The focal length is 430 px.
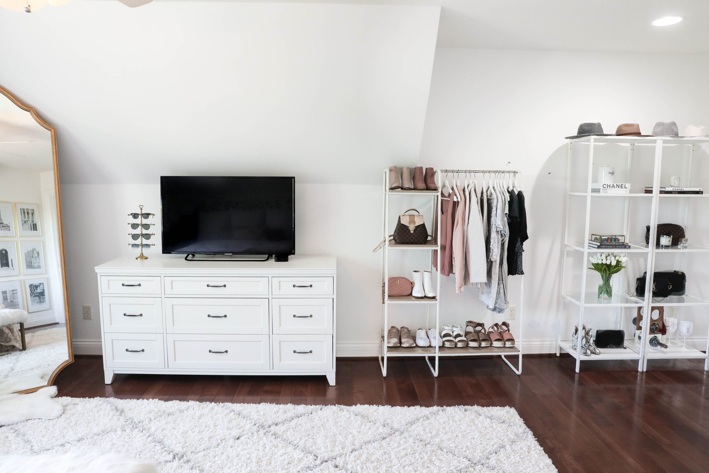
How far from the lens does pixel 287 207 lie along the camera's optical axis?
9.95ft

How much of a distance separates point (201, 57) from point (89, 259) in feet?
6.08

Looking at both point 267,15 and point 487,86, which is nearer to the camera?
point 267,15

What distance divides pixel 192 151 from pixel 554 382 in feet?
9.65

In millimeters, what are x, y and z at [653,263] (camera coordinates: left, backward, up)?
(-2192, -3158, -199)

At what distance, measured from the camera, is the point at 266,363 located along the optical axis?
284 cm

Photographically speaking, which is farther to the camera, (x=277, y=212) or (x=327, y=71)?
(x=277, y=212)

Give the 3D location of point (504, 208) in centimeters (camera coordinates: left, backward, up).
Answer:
(-101, -291, 19)

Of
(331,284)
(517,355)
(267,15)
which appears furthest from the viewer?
(517,355)

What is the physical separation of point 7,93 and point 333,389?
8.85 ft

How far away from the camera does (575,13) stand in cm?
245

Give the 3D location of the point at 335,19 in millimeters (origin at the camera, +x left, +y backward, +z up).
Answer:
(100, -2268, 1141)

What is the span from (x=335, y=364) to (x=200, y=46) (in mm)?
2072

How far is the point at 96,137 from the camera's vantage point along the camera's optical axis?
2.85 metres

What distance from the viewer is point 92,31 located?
230 cm

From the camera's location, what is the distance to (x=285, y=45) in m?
2.36

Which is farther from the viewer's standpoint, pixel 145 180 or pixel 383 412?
pixel 145 180

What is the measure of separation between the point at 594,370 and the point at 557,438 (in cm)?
113

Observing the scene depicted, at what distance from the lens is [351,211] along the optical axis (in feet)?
10.5

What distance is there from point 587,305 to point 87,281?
3.70 m

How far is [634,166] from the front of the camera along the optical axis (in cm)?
327

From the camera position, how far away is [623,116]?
324 centimetres

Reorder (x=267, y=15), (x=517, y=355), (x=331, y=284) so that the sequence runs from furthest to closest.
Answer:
(x=517, y=355)
(x=331, y=284)
(x=267, y=15)
